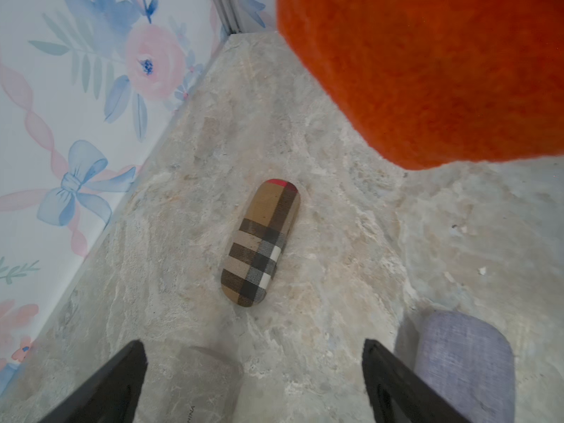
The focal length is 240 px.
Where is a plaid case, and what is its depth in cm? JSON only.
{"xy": [249, 268], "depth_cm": 28.3}
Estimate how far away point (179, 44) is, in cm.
51.5
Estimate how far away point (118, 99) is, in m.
0.440
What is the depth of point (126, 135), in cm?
46.6
